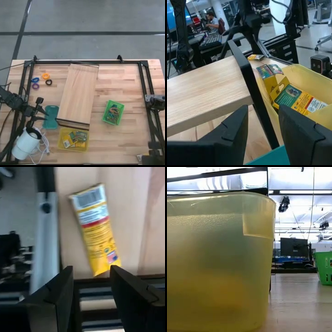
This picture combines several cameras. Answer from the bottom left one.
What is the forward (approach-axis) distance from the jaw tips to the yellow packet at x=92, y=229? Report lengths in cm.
About 6.2 centimetres
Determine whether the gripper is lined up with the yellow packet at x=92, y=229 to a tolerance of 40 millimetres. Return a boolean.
True
